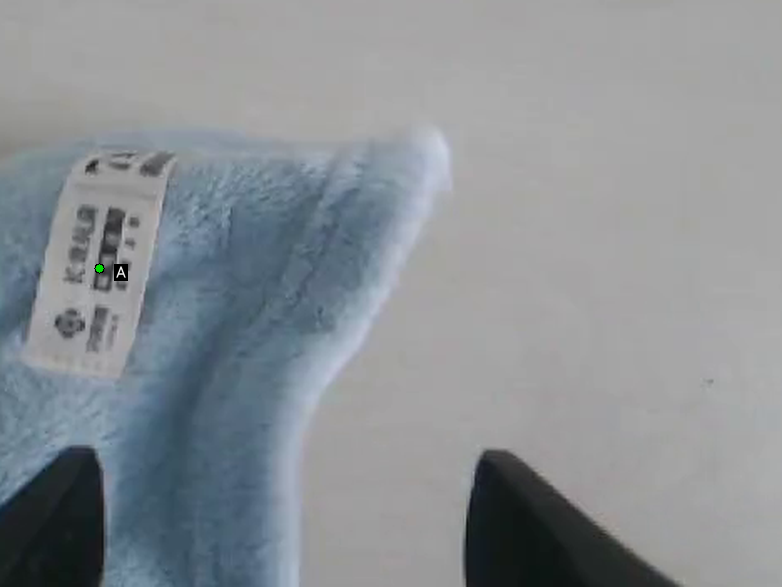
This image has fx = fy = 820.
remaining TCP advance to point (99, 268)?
Roughly 8.9 cm ahead of the tips.
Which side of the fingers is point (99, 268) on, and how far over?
4.6 cm left, roughly.
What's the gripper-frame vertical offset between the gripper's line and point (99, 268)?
I'd say 0.7 cm up.
